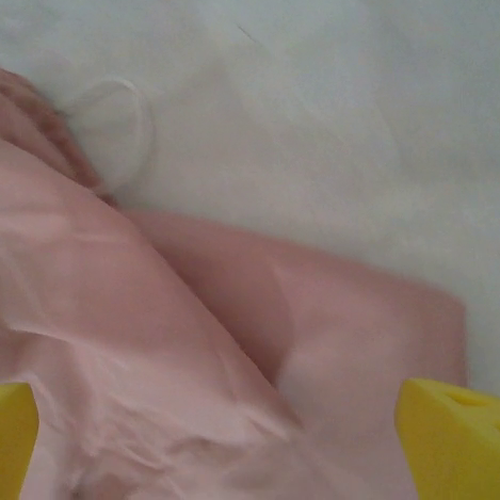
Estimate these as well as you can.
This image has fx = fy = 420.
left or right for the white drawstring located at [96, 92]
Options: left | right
left
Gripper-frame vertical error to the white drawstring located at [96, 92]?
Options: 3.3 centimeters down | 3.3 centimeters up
3.3 centimeters up
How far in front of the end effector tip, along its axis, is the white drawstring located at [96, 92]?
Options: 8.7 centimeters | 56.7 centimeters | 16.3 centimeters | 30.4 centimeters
30.4 centimeters
